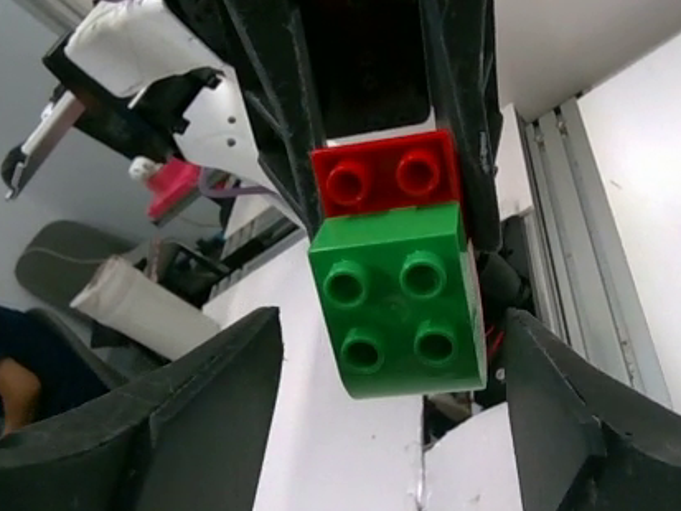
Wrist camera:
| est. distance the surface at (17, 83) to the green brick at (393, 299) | 2.691 m. |
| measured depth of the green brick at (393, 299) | 0.137 m. |
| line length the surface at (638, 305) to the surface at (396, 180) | 0.401 m. |
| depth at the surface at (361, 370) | 0.142 m. |
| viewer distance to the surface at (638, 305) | 0.479 m. |
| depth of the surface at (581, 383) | 0.094 m. |
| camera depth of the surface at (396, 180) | 0.147 m. |
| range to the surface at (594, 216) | 0.570 m. |
